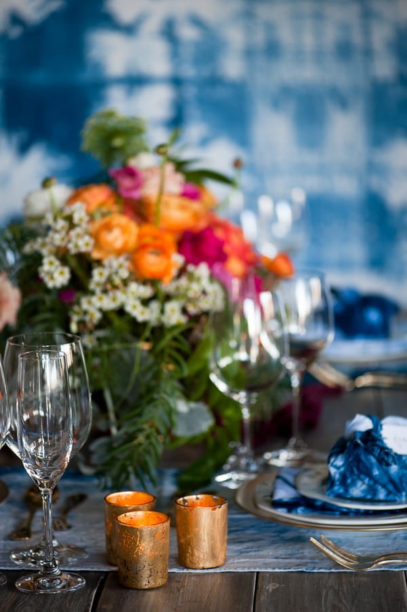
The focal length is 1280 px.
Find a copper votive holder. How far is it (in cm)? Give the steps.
Position in the image: (201, 530)
Edges: (200, 493), (202, 568)
Span in the image = sqrt((202 - 200)^2 + (568 - 493)^2) = 75 px
True span: about 7.1 cm
Depth = focal length * true span / span in the image = 1280 * 7.1 / 75 = 121.2 cm
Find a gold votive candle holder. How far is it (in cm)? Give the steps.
Position in the image: (142, 549)
Edges: (142, 588), (143, 511)
Span in the image = sqrt((143 - 142)^2 + (588 - 511)^2) = 77 px
True span: about 7.0 cm
Depth = focal length * true span / span in the image = 1280 * 7.0 / 77 = 116.4 cm
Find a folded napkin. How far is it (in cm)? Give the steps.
Position in the image: (362, 314)
Edges: (334, 308), (391, 320)
Span in the image = sqrt((391 - 334)^2 + (320 - 308)^2) = 58 px
True span: about 9.1 cm
Depth = focal length * true span / span in the image = 1280 * 9.1 / 58 = 200.8 cm
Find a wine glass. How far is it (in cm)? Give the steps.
Position in the image: (44, 450)
Edges: (42, 350), (50, 591)
Span in the image = sqrt((50 - 42)^2 + (591 - 350)^2) = 241 px
True span: about 22.0 cm
Depth = focal length * true span / span in the image = 1280 * 22.0 / 241 = 116.8 cm
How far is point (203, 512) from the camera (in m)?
1.207
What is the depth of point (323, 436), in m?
1.792
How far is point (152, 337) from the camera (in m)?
1.608
